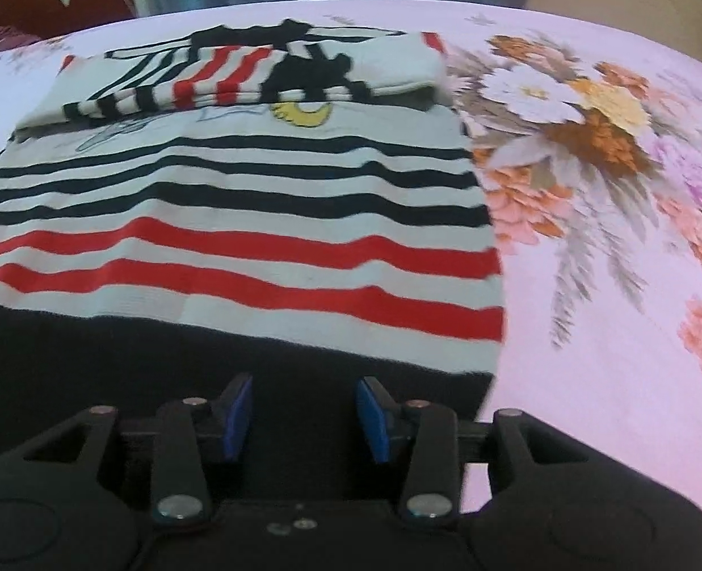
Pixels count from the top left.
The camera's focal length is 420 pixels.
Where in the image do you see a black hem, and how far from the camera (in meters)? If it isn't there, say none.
(203, 366), 0.176 m
